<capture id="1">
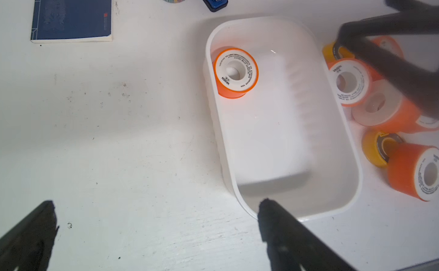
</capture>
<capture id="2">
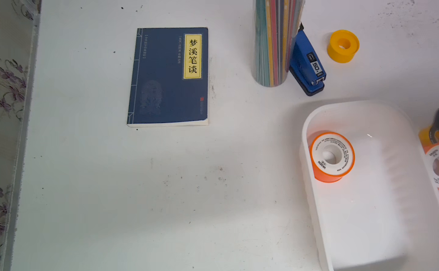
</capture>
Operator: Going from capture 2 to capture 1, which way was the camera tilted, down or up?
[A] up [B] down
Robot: [B]
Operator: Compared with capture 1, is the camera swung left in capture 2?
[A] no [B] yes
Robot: [B]
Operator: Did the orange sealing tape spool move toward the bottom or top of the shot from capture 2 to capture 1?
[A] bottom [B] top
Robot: [B]
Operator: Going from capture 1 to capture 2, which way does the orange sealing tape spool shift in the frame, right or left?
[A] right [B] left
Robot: [A]
